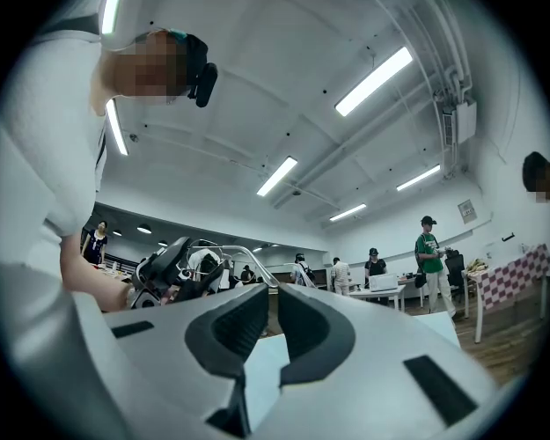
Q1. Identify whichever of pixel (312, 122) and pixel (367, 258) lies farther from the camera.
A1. Pixel (367, 258).

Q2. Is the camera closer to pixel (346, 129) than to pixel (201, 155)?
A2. Yes.

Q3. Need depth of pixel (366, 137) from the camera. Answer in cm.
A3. 212 centimeters.

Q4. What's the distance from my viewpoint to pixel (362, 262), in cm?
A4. 408 centimeters.

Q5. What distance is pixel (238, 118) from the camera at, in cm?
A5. 216 centimeters.

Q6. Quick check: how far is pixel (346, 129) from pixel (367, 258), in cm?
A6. 396 centimeters.

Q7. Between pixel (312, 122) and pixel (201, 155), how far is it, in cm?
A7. 266 centimeters.

